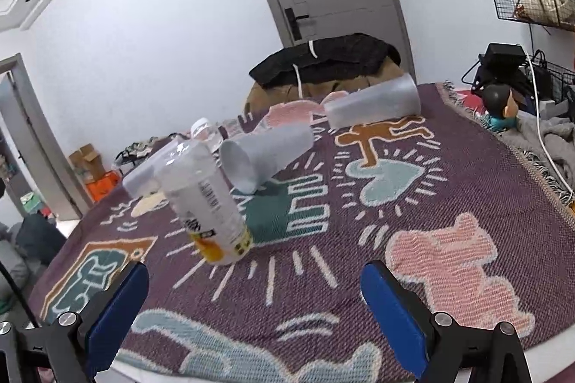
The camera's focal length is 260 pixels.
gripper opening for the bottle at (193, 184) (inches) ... 2.2
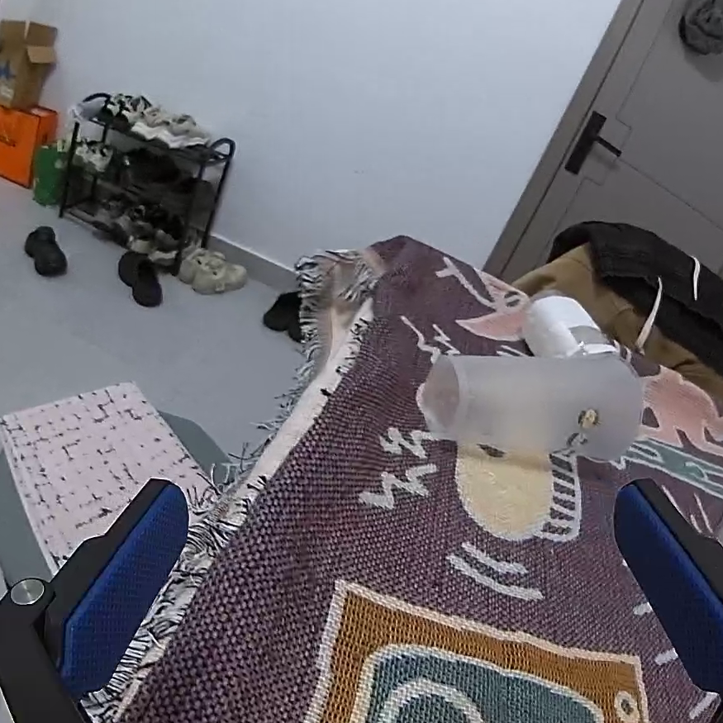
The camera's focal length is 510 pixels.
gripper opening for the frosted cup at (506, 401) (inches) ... 2.7
